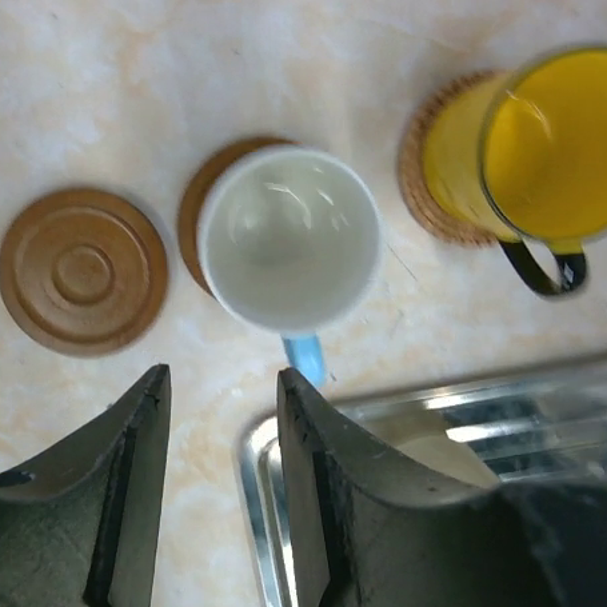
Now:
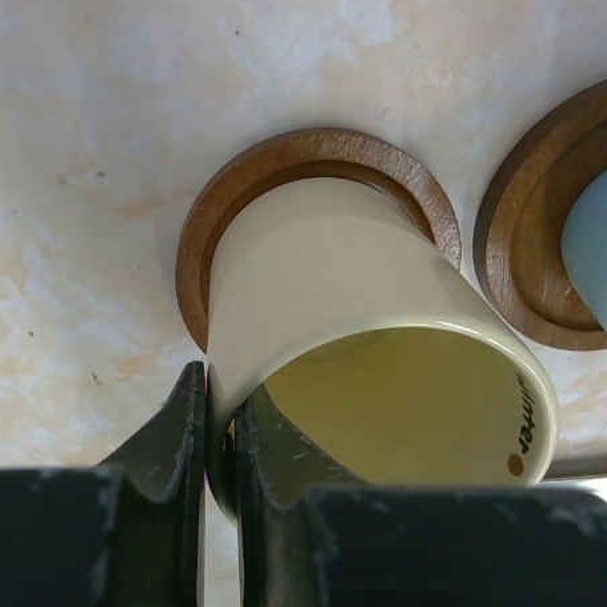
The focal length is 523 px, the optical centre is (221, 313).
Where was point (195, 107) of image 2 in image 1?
[1, 185]
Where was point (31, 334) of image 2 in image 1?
out of view
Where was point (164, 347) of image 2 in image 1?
[5, 335]
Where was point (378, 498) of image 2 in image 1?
on the gripper
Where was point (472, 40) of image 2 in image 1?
[142, 135]
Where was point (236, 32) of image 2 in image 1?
[16, 145]
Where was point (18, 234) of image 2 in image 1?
out of view
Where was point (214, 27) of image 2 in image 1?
[4, 143]
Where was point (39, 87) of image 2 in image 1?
out of view
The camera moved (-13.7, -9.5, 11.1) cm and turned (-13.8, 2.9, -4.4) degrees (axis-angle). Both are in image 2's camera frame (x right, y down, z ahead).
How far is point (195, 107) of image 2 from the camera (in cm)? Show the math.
Same point in image 1: (1, 185)
Lens distortion: small
Without the rotation = (1, 185) rotated by (13.8, -2.9, 4.4) degrees = (-38, 14)
Parallax in x = -38 - 195 = -233 px
Pixels from centre = -38 - 221 = -259 px
Depth = (focal length · move right - pixels from centre · move ahead) / parallax = (523 · (-13.7) - (-259) · 11.1) / (-233) = (-7165.1 - (-2874.9)) / (-233) = -4290.2 / (-233) = 18.4 cm
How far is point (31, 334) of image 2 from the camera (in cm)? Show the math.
Same point in image 1: out of view, so can't triangulate
Depth ≈ 22.2 cm
